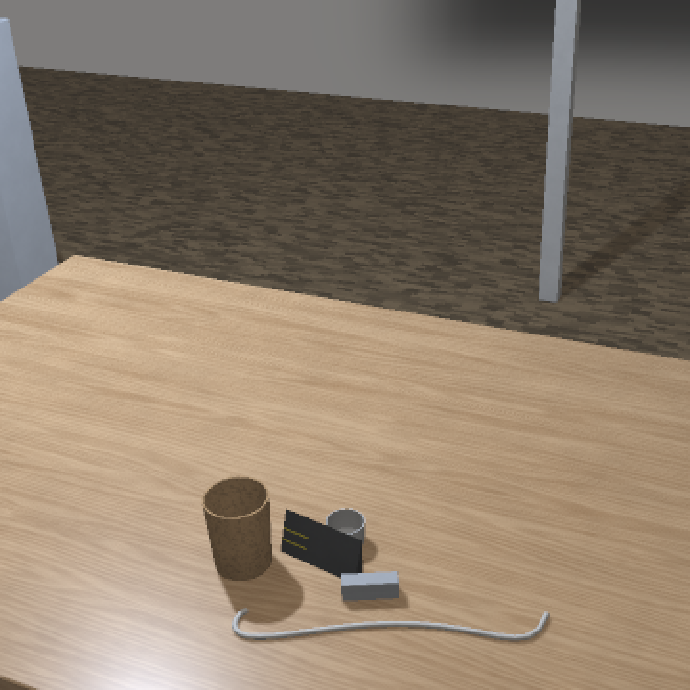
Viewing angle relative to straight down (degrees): 60 degrees
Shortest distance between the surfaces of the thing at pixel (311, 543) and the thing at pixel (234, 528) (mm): 11 mm
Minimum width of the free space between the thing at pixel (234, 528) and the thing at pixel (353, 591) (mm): 87 mm
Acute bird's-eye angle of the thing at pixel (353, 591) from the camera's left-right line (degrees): 2 degrees
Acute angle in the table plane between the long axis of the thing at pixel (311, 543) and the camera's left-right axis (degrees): 35 degrees
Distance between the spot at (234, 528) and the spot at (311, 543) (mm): 98 mm
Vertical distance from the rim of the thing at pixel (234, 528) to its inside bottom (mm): 82 mm
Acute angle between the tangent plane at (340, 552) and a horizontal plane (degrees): 72 degrees
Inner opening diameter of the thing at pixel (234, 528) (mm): 67 mm
